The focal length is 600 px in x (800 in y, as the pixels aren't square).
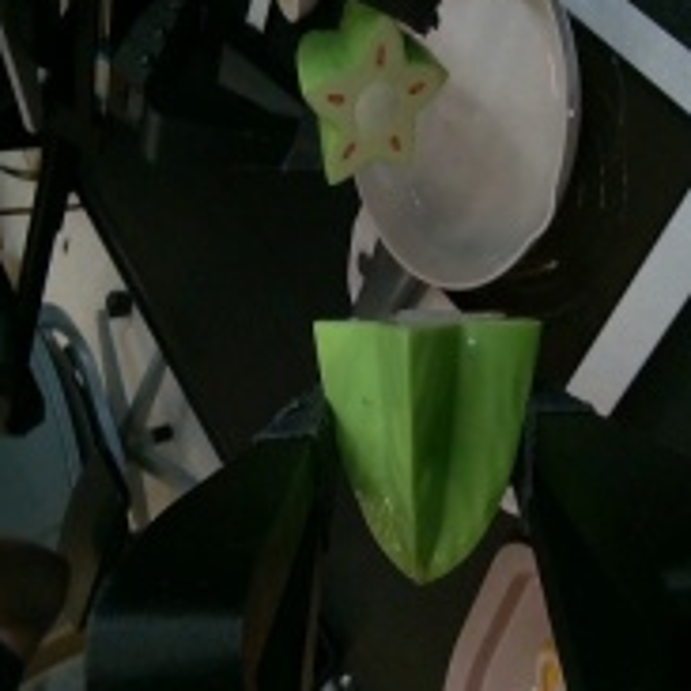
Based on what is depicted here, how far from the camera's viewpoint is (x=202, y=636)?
7.3 cm

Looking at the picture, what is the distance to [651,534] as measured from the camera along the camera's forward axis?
0.075 m

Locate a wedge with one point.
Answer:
(432, 428)

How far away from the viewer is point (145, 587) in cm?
7.7

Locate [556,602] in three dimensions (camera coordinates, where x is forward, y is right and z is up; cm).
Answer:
(10.9, 4.0, -3.6)

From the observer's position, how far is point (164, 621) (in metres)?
0.073

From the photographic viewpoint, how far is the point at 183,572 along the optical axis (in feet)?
0.256

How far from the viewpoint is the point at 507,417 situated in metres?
0.110

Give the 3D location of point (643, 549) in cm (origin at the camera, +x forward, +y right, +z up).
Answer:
(7.4, 3.9, -2.0)

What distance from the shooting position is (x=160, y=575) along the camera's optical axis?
0.256 feet

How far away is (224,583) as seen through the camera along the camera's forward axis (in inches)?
2.99
